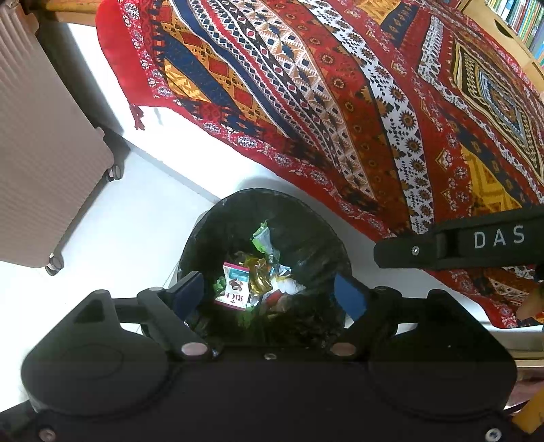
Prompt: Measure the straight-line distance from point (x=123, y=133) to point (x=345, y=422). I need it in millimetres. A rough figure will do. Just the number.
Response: 891

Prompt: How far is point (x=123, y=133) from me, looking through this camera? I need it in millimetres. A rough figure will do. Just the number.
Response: 706

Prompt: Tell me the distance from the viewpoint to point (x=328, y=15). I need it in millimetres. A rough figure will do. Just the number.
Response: 199

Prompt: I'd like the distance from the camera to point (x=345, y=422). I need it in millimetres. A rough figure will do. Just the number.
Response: 35

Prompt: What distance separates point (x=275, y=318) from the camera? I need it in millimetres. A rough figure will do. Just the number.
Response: 512

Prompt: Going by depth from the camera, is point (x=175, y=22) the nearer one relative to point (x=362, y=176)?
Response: yes

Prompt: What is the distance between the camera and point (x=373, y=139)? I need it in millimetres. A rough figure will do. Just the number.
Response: 215

